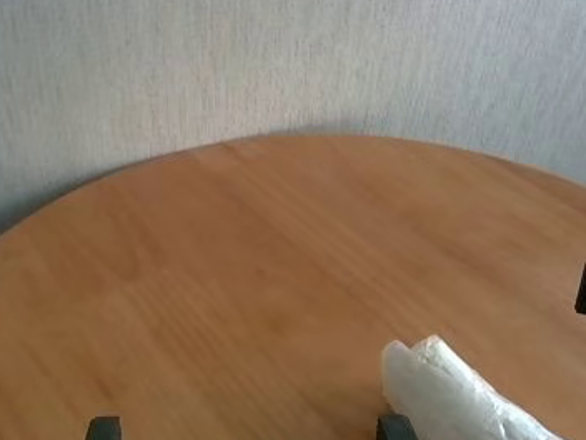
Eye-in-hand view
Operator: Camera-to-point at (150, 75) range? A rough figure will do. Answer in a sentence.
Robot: The depth is 491 mm.
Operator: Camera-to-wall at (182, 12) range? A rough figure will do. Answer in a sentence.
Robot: The depth is 471 mm.
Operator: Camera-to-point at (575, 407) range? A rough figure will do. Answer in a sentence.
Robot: The depth is 381 mm.
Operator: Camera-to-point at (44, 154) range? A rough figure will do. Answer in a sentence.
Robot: The depth is 489 mm.
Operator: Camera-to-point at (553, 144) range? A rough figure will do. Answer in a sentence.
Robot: The depth is 758 mm.
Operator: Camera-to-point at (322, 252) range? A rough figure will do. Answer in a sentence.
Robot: The depth is 462 mm.
